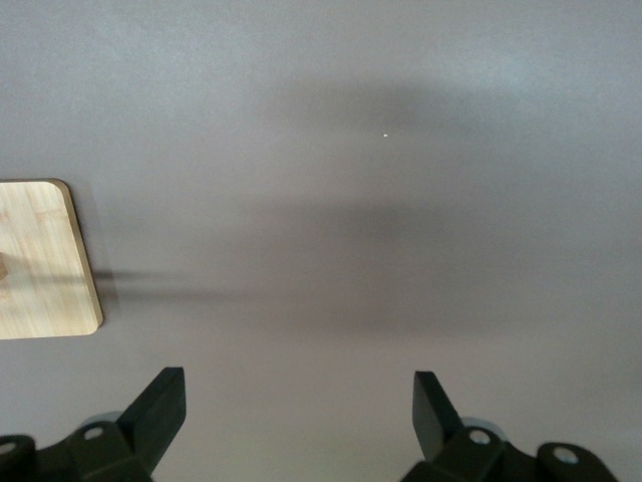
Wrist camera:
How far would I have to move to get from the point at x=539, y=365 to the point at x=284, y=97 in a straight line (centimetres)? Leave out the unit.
43.8
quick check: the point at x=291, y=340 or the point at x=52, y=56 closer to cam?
point at x=52, y=56
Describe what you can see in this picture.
A light wooden board with rounded corners lies partly in view at the left on a plain grey surface, with two black gripper fingers at the bottom.
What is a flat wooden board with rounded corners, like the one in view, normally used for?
Cutting or serving food
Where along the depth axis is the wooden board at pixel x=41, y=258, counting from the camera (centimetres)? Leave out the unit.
36.3
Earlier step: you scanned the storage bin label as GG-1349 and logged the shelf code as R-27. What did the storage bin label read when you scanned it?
The storage bin label read GG-1349.
